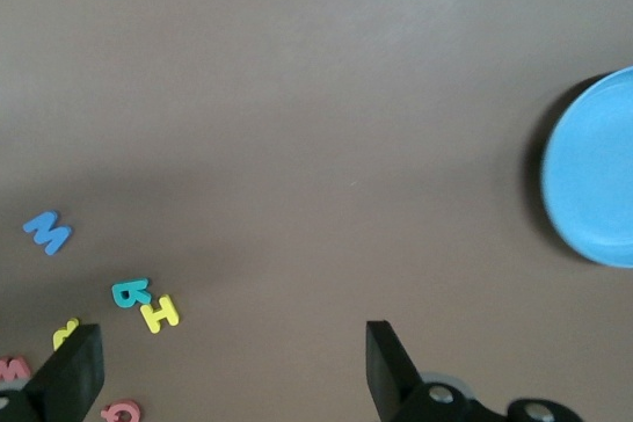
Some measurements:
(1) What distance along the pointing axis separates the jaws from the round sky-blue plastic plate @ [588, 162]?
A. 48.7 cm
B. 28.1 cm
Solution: B.
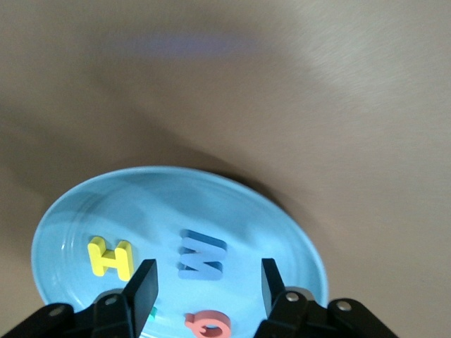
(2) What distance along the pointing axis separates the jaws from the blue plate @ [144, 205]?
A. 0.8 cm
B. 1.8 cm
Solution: B.
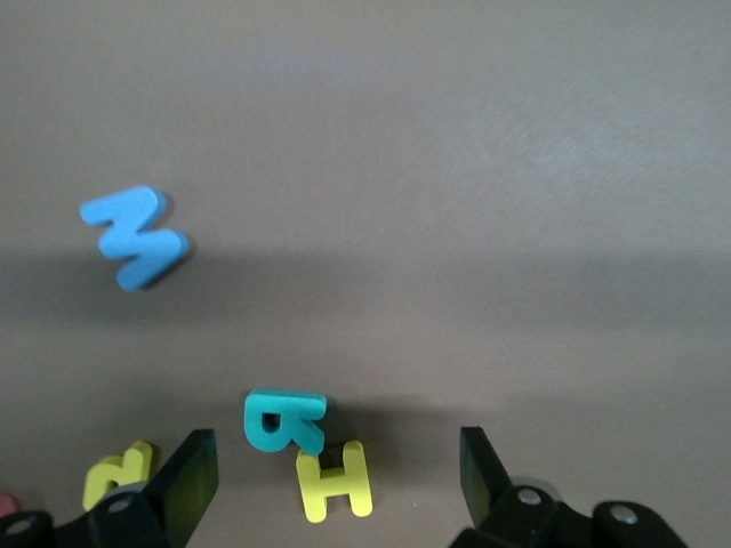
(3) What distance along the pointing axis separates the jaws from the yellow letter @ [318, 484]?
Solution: 1.8 cm
